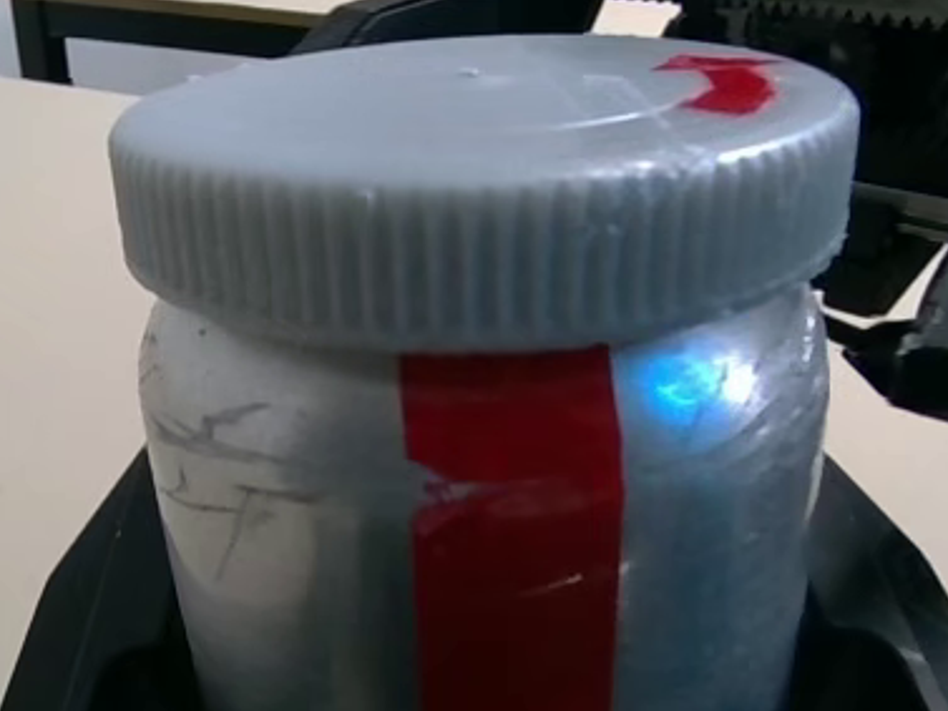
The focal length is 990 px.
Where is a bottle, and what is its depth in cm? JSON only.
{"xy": [484, 358], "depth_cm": 6.6}
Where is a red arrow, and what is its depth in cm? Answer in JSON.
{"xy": [735, 94], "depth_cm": 7.6}
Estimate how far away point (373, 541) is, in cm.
6.9
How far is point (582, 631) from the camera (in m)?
0.071
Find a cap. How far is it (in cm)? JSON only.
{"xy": [463, 194], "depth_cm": 6.0}
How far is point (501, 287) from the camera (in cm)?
6.2
